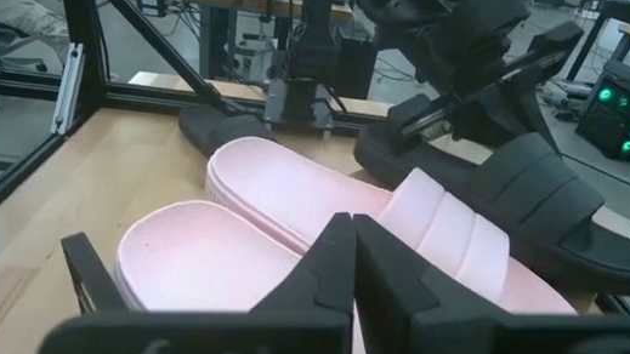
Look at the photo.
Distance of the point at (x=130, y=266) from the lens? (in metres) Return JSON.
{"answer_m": 0.189}
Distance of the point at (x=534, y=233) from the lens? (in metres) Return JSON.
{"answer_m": 0.255}
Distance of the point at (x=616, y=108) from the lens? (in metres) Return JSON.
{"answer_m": 3.055}
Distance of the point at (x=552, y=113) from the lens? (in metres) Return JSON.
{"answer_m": 3.584}
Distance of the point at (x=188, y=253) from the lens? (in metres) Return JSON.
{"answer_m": 0.206}
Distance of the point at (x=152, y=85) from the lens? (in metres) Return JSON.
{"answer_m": 0.785}
